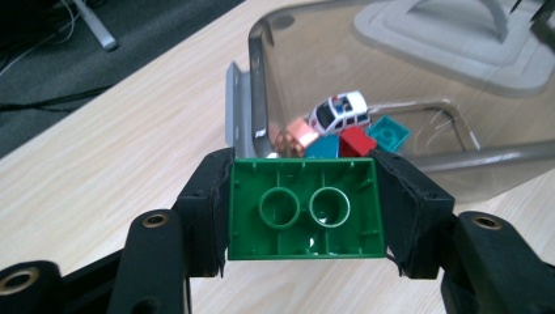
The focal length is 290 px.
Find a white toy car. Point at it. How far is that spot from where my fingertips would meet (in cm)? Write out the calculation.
Where the fingertips would meet: at (301, 176), depth: about 11.4 cm
White toy car: at (342, 113), depth: about 28.3 cm
Forward = object depth - fingertip depth = 28.3 - 11.4 = 16.9 cm
Right of the fingertips: about 5.5 cm
Down from the fingertips: about -5.1 cm
Total distance = sqrt(forward^2 + right^2 + down^2) = sqrt(16.9^2 + 5.5^2 + (-5.1)^2) = 18.5 cm
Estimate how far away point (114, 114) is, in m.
0.378
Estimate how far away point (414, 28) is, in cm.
38.1
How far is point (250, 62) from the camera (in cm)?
21.4
